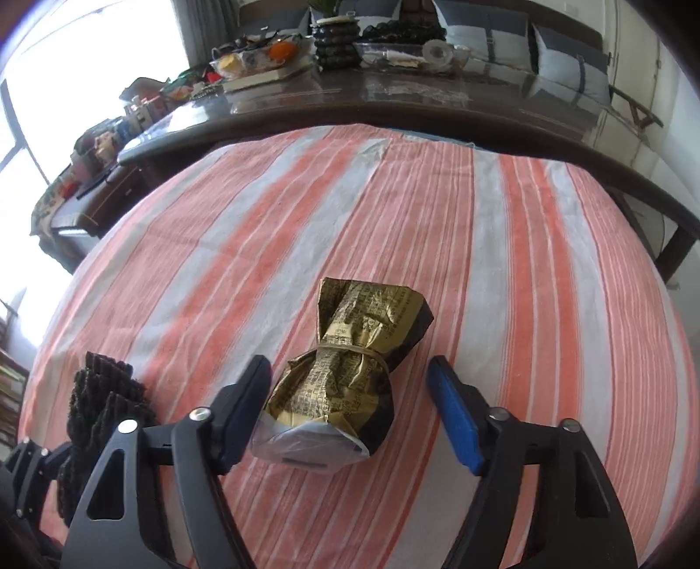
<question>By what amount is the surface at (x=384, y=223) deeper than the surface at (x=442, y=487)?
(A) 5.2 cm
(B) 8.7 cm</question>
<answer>B</answer>
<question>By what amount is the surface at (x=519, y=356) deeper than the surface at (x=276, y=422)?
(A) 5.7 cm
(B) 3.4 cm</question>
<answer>B</answer>
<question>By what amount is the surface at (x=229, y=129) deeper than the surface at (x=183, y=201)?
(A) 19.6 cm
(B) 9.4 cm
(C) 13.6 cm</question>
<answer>B</answer>
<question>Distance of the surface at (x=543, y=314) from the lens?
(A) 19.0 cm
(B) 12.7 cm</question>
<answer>B</answer>
